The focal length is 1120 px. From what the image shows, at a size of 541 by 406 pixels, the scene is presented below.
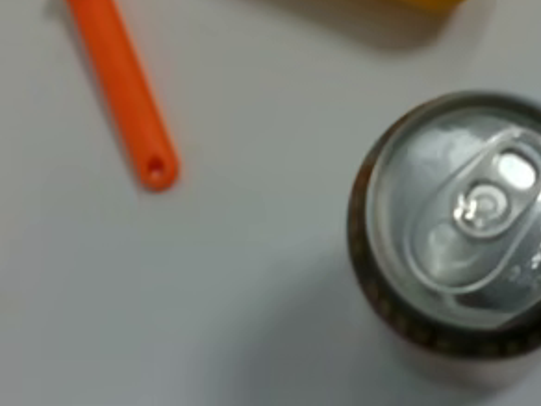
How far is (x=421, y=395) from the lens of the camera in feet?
1.13

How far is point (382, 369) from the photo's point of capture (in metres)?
0.35

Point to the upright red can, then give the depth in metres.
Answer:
(482,221), 0.246 metres

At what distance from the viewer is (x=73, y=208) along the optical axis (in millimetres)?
380

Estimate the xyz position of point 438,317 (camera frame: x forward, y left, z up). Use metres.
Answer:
(0.244, -0.036, -0.025)

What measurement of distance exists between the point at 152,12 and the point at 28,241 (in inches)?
3.48

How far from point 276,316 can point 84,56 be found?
0.11 m

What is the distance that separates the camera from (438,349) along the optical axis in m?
0.24

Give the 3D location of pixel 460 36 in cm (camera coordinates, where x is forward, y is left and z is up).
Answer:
(37.3, -6.4, 5.6)

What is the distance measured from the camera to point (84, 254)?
14.79 inches

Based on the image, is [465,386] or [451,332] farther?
[465,386]

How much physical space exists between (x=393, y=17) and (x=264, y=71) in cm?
4.8

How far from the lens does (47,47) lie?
15.58 inches

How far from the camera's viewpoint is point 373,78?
375 mm

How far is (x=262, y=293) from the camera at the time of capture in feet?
1.19

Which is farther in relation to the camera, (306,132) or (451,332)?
(306,132)
